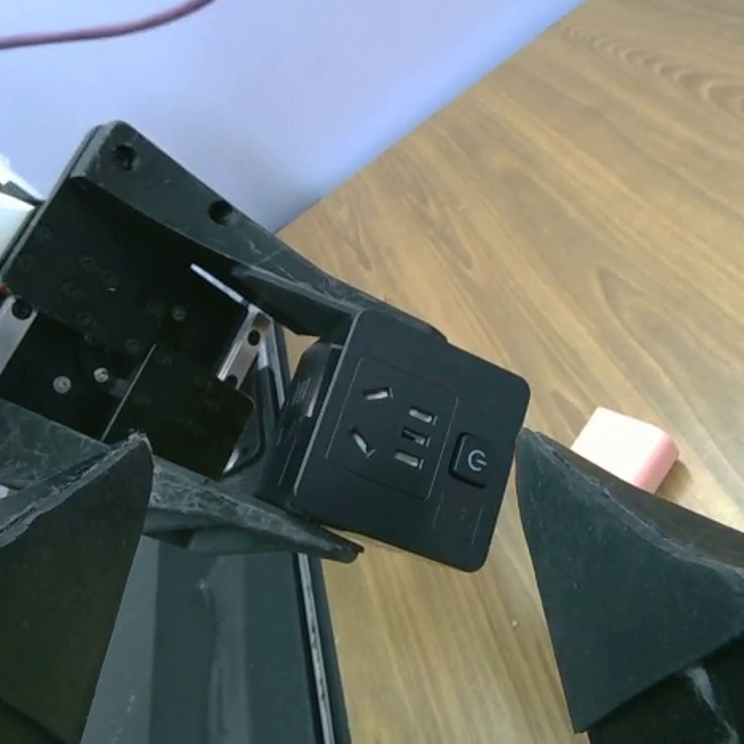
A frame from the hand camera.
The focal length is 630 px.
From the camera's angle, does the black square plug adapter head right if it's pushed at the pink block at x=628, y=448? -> Yes.
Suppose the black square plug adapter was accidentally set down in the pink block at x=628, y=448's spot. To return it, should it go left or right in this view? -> Left.
